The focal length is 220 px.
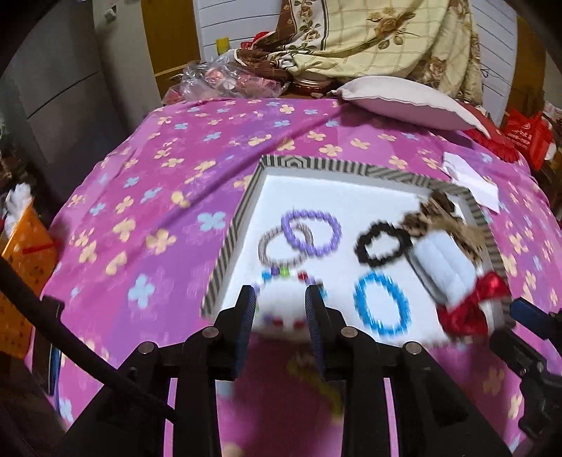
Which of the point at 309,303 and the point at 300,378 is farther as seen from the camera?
the point at 300,378

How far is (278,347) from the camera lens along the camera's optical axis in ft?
0.564

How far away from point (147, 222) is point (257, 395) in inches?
10.01

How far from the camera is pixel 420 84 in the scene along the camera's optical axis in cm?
36.8

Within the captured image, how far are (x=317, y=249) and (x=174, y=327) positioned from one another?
0.560 feet

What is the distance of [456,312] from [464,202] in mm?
198

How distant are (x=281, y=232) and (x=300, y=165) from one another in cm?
10.8

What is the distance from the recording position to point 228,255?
20.6cm

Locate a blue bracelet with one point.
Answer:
(380,304)

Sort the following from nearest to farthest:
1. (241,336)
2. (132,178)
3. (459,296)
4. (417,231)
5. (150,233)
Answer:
(241,336) < (459,296) < (417,231) < (150,233) < (132,178)

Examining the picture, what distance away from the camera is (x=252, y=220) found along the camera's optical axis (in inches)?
10.23

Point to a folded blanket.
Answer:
[379,36]

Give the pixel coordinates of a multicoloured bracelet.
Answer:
(281, 274)

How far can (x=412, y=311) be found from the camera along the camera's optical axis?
179 millimetres

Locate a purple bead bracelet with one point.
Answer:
(312, 231)

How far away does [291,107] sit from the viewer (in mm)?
496

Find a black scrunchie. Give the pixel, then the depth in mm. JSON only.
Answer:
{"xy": [382, 243], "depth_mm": 231}

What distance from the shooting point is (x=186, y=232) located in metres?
0.257

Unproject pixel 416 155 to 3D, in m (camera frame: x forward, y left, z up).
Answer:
(0.359, -0.279, 0.166)

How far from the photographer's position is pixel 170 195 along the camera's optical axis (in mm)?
285

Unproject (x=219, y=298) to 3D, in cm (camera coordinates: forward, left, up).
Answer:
(18.9, 5.7, -5.8)

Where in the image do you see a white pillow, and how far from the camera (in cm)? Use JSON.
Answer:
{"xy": [403, 102], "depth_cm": 34.0}

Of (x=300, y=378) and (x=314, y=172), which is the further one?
(x=314, y=172)
